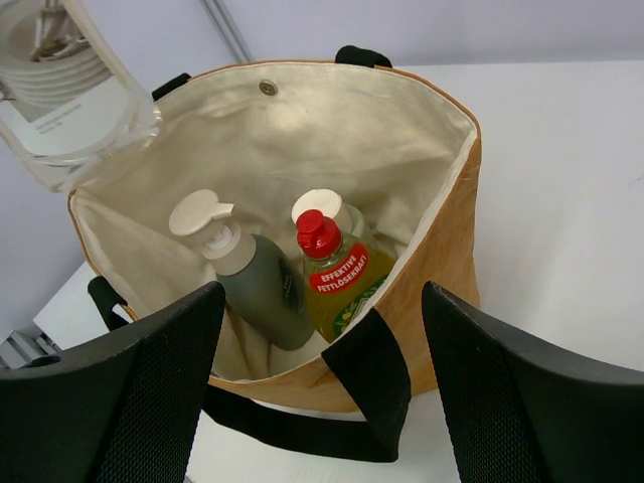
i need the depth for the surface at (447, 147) 248 mm
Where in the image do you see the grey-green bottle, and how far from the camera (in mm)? (263, 287), 363 mm
